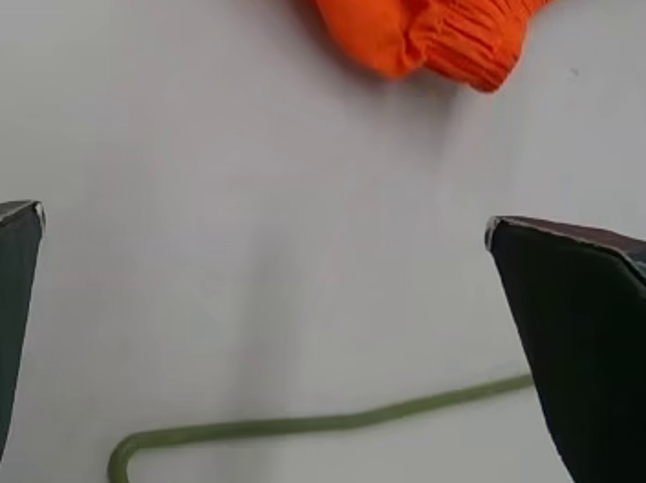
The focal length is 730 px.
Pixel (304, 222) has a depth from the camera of 0.188 m.
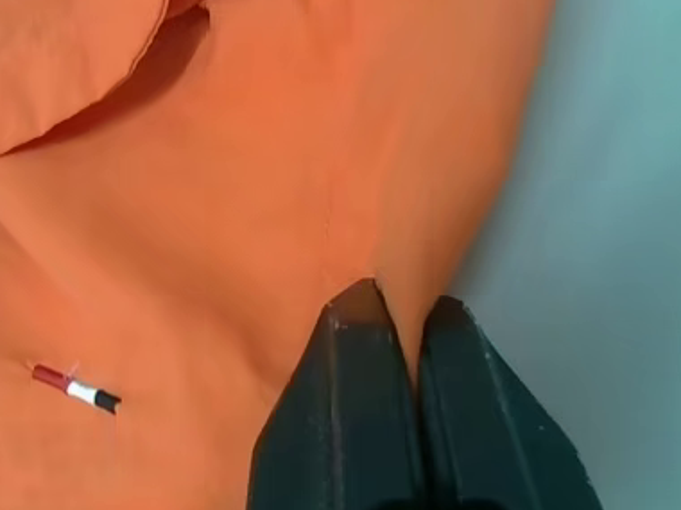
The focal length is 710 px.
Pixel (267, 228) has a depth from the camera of 0.127 m.
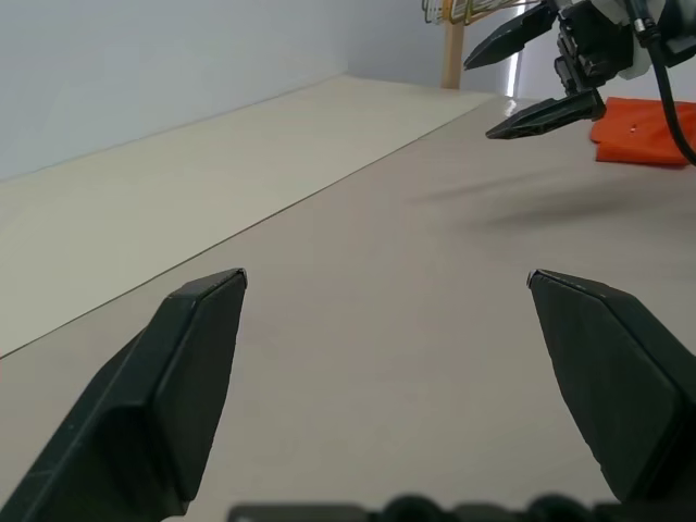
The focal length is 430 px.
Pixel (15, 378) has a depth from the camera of 0.275 m.
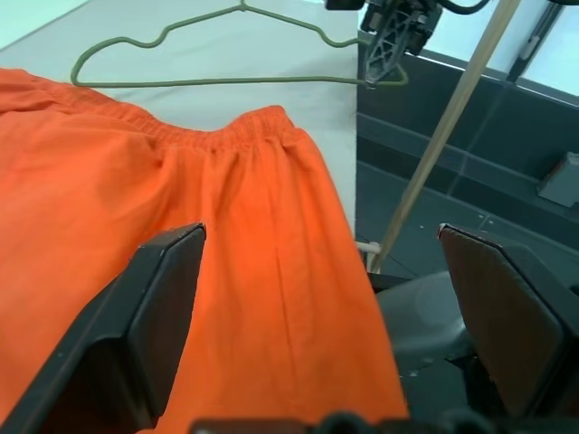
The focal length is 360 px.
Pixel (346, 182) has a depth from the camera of 0.294 m.
